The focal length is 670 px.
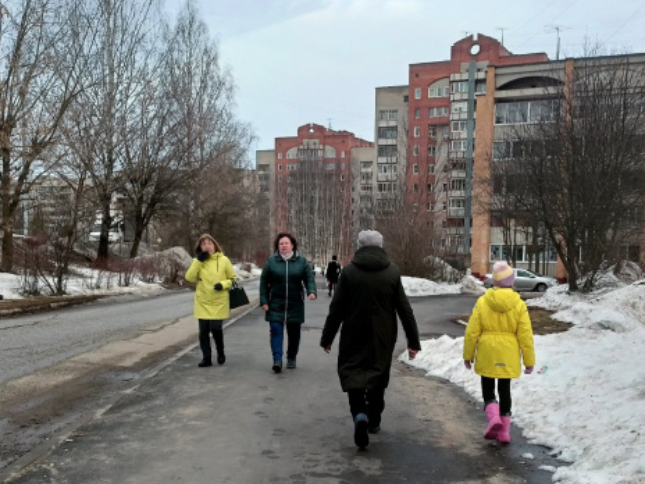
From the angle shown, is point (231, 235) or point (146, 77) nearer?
point (146, 77)

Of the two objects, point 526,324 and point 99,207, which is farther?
point 99,207

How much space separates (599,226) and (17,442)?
18970mm

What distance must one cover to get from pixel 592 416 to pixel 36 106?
80.8 ft

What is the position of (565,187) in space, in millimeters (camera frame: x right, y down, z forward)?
(7804, -1765, 21301)

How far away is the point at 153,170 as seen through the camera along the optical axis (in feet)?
119

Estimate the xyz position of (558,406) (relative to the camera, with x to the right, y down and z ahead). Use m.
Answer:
(2.25, 1.57, 6.33)

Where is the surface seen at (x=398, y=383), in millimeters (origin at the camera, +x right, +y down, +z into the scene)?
(935, 1733, 8237)

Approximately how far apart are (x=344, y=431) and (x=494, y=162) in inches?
970

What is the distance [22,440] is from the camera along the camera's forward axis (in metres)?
5.51

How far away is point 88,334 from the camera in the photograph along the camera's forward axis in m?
12.8

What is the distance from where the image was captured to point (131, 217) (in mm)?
38460

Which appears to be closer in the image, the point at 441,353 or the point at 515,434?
the point at 515,434

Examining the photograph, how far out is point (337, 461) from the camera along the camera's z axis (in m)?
4.92

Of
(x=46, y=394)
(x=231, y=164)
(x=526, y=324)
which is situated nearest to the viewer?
(x=526, y=324)

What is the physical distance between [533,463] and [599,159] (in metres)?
17.5

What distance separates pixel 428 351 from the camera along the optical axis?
34.0 feet

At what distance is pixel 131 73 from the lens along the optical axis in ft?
117

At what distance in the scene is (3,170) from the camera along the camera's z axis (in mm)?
26176

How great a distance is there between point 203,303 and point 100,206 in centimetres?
2480

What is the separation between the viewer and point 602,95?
68.4 feet

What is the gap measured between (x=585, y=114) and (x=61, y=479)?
20.0 metres

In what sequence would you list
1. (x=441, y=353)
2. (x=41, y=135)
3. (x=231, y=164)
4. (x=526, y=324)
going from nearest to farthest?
(x=526, y=324) < (x=441, y=353) < (x=41, y=135) < (x=231, y=164)
